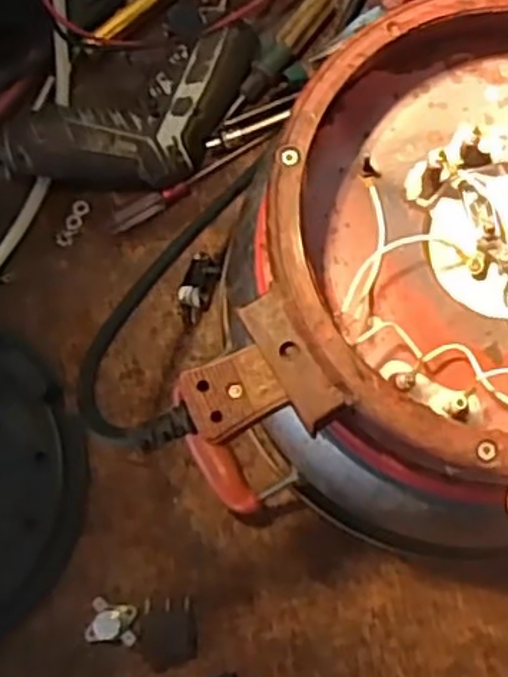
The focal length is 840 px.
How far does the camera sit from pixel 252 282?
1.348 ft

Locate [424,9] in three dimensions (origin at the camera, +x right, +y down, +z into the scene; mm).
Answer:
(73, -143, 346)

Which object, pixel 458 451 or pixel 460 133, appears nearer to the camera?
pixel 458 451

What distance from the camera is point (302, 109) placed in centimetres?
34.3

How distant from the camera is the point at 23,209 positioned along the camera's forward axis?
55.5cm

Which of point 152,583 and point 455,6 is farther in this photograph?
point 152,583

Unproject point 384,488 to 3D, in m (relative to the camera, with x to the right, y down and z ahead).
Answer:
(0.061, 0.069, 0.393)

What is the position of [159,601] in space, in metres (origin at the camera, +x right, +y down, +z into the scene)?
(-0.051, 0.146, 0.498)

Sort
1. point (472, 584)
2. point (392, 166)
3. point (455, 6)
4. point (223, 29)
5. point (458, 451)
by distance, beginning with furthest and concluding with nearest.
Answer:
point (223, 29)
point (472, 584)
point (392, 166)
point (455, 6)
point (458, 451)

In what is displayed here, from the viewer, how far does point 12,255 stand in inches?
21.78

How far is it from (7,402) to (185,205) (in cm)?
16.0

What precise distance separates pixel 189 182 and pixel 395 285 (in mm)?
212

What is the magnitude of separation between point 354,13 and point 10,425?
344mm

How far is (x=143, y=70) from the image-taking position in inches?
22.29

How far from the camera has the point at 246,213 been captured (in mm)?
427

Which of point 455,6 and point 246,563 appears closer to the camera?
point 455,6

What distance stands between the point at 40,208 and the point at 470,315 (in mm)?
305

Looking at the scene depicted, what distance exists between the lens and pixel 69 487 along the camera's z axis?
51.7 cm

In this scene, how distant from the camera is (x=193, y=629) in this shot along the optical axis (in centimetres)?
49.4

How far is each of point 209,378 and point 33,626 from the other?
0.799ft

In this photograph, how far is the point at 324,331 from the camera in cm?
32.6

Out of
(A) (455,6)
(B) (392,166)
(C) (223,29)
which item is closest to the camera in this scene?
(A) (455,6)

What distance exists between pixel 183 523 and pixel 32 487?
9.1 centimetres
